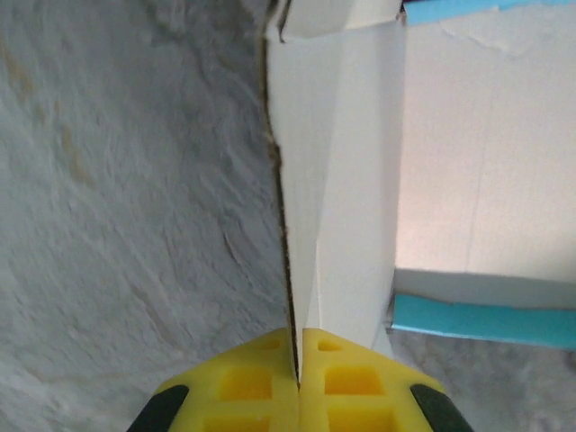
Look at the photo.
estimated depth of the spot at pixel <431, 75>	21 cm.
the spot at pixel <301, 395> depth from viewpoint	6 cm.
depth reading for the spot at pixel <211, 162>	22 cm.
